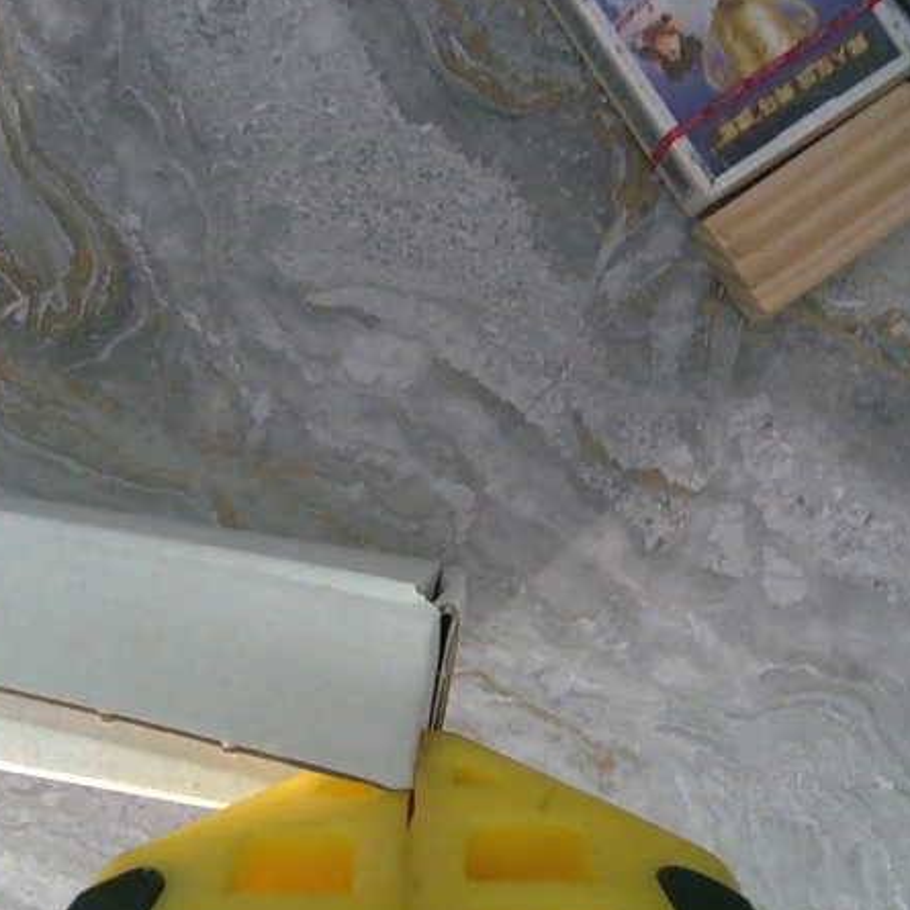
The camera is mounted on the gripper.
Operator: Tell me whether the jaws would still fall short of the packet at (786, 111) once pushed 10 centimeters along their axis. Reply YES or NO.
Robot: YES
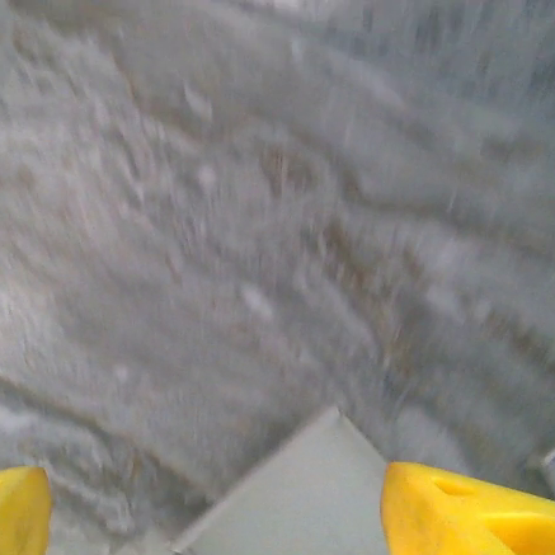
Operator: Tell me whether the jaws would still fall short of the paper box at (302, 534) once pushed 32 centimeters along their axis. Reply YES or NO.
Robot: NO
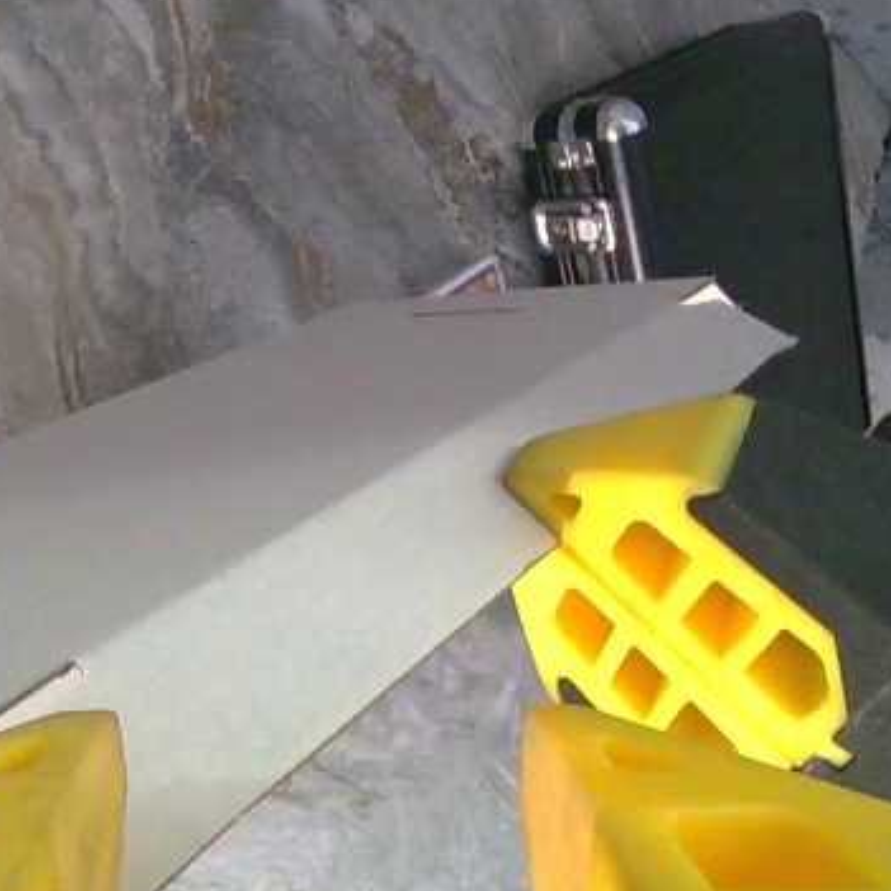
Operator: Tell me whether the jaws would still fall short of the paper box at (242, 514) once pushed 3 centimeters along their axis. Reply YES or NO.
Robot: YES
